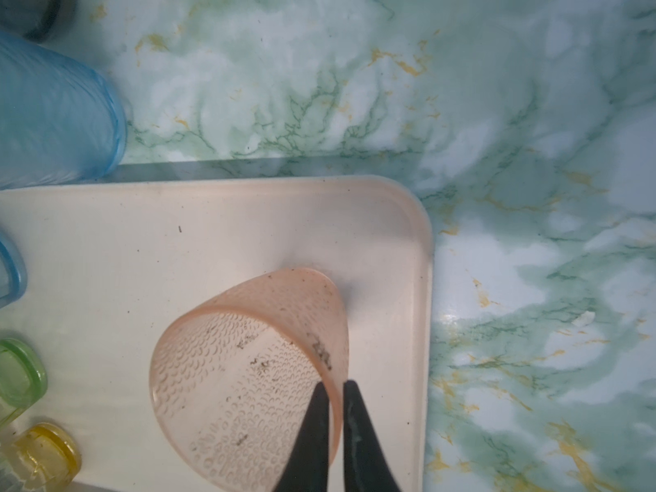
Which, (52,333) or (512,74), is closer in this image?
(512,74)

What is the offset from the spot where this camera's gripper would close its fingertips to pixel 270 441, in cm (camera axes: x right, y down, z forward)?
(-2.6, 3.2, 2.8)

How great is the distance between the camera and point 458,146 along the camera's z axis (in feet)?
0.45

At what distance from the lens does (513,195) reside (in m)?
0.14

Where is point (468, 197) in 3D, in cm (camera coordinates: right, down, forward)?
(7.4, -2.4, 14.2)

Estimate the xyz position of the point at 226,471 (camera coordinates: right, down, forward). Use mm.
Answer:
(-39, 82, 111)

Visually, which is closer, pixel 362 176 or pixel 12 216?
pixel 362 176

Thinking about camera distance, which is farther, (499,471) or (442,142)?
(499,471)

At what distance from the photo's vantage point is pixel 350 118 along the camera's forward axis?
14.5 centimetres

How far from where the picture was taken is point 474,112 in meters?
0.13

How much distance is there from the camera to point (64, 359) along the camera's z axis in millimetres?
237

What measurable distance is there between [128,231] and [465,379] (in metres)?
0.24

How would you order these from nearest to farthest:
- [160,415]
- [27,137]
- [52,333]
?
[160,415], [27,137], [52,333]

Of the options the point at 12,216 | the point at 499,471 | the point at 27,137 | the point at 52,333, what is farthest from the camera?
the point at 52,333

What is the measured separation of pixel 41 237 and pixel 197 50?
177 mm

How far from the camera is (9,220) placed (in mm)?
210

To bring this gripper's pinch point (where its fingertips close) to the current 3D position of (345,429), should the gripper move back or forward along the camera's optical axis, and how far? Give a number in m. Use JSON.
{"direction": "back", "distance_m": 0.018}

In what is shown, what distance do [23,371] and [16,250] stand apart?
96 millimetres

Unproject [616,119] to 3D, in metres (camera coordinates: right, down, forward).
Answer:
(0.132, -0.054, 0.121)

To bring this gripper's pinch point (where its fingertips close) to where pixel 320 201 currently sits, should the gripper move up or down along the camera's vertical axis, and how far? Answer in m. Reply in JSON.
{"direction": "up", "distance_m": 0.072}

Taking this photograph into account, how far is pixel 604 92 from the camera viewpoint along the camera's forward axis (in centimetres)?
11.9

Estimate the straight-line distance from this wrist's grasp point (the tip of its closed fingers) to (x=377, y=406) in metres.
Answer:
0.10

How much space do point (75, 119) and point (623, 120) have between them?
0.27 m

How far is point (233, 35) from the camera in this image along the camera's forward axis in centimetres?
14.7

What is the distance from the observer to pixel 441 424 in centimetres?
17.8

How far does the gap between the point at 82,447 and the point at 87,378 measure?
0.08 meters

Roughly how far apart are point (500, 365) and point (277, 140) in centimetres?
17.8
